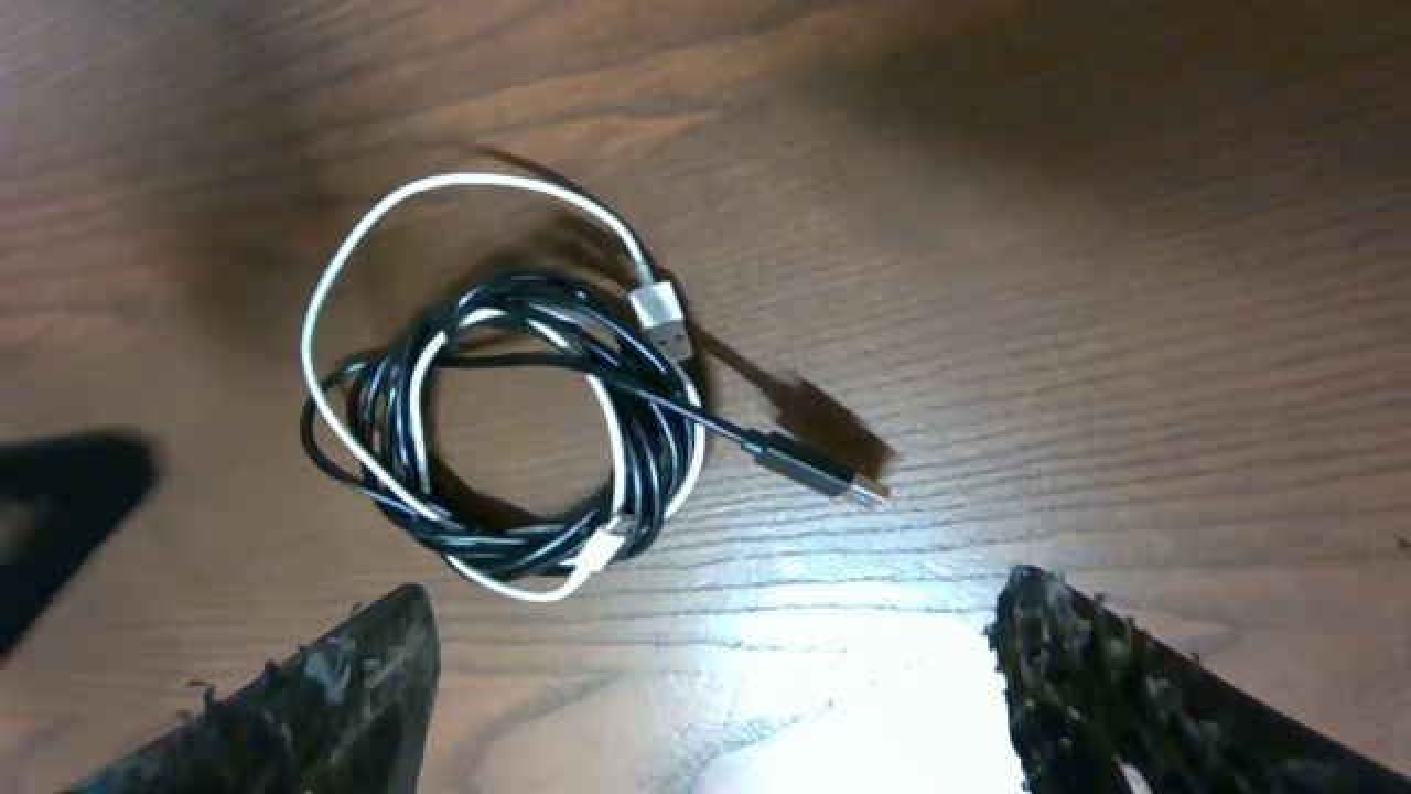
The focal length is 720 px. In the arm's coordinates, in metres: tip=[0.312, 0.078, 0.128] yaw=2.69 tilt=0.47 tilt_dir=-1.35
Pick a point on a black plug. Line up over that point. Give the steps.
Black plug: at (849, 473)
Going straight down, the gripper lands at: (826, 486)
Error right in the image: about 0.006 m
Error up in the image: about 0.004 m
Image right, in the arm's axes = (cos(yaw), sin(yaw)) = (cos(2.69), sin(2.69)) = (-0.900, 0.436)
Image up, in the arm's axes = (-sin(yaw), cos(yaw)) = (-0.436, -0.900)
Move = error right * image right + error up * image up = 0.006 * (-0.900, 0.436) + 0.004 * (-0.436, -0.900) = (-0.007, -0.001) m
New position = tip + move = (0.312, 0.078) + (-0.007, -0.001) = (0.305, 0.077) m
Length of the move = sqrt((-0.007)^2 + (-0.001)^2) = 0.007 m
Lined up to begin with (within 0.02 m)? 0.007 < 0.02, so yes
